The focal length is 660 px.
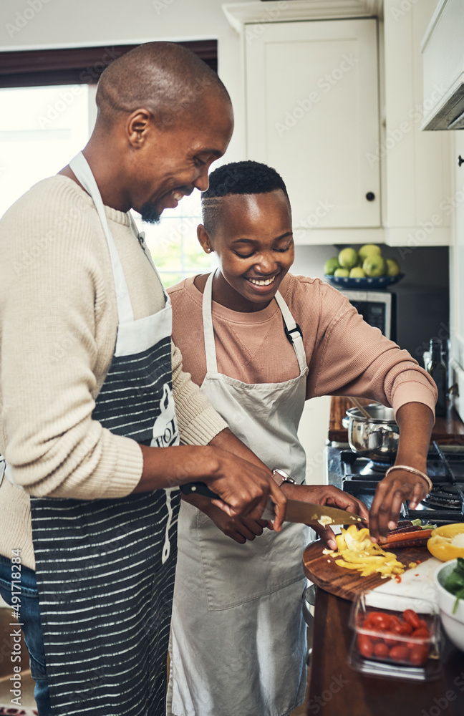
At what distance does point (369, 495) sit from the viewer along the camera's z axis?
1.39m

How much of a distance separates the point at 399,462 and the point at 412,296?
73.6 inches

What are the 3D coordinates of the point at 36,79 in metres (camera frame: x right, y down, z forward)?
(-0.92, -1.31, 3.11)

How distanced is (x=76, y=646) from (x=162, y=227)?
8.50ft

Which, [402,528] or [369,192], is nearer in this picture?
[402,528]

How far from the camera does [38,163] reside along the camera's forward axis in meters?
3.24

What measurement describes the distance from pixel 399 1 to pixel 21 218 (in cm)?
197

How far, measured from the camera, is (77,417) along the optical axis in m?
0.79

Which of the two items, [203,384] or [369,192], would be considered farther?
[369,192]

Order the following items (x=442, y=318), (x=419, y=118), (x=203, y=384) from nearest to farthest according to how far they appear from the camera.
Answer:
(x=203, y=384) → (x=419, y=118) → (x=442, y=318)

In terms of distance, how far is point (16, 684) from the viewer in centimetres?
201

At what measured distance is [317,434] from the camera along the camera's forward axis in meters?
2.95

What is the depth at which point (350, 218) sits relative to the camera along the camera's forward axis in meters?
2.70

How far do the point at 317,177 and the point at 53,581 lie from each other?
2156 mm

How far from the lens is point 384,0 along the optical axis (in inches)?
90.8

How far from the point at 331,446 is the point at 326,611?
3.15 feet

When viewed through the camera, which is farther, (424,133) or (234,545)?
(424,133)

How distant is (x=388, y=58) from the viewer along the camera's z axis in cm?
232

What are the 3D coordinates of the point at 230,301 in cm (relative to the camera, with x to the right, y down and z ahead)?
(0, -12, 139)

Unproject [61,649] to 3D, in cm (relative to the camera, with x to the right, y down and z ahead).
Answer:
(-24, 41, 92)

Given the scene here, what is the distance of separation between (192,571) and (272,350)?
48 centimetres

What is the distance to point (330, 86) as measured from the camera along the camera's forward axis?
2635 mm

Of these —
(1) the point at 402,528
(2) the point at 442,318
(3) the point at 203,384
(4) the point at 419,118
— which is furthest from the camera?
(2) the point at 442,318
